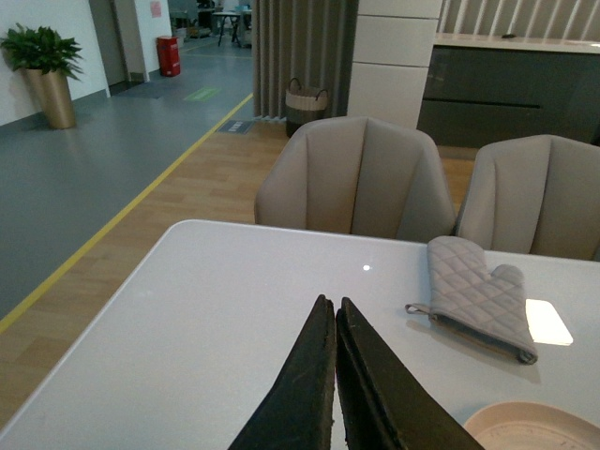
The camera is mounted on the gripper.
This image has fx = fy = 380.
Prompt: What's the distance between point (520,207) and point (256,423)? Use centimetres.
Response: approximately 88.2 cm

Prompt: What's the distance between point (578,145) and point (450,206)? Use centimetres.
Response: approximately 29.0 cm

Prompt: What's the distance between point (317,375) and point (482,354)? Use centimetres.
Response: approximately 52.4 cm

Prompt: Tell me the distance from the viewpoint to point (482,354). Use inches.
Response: approximately 20.0 in

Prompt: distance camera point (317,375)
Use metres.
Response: approximately 0.069 m

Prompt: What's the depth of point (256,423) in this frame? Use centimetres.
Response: approximately 6.0 cm

